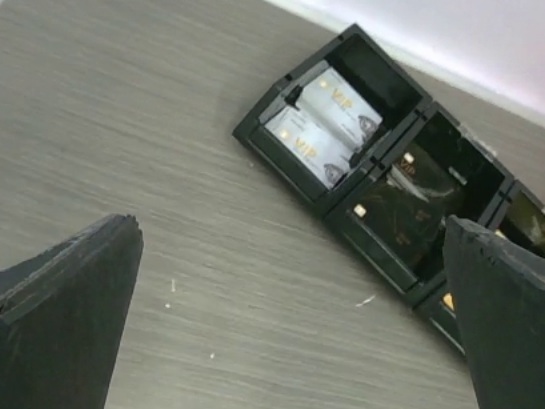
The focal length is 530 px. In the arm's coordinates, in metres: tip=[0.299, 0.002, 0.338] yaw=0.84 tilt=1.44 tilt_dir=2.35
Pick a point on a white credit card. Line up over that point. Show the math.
White credit card: at (329, 97)
Going straight down, the gripper lands at: (137, 390)
Offset right in the picture ≈ 0.157 m
Offset up in the picture ≈ 0.303 m
Picture right, in the arm's axes = (cos(yaw), sin(yaw)) = (cos(0.84), sin(0.84)) = (0.667, 0.745)
Picture up, in the arm's axes = (-sin(yaw), cos(yaw)) = (-0.745, 0.667)
Move = offset right · picture right + offset up · picture up = 0.157 · (0.667, 0.745) + 0.303 · (-0.745, 0.667) = (-0.121, 0.319) m
Target = tip + move = (0.299, 0.002) + (-0.121, 0.319) = (0.178, 0.321) m
Distance to move = √((-0.121)² + 0.319²) = 0.341 m
Lined up to begin with (within 0.02 m)? 0.341 ≥ 0.02, so no
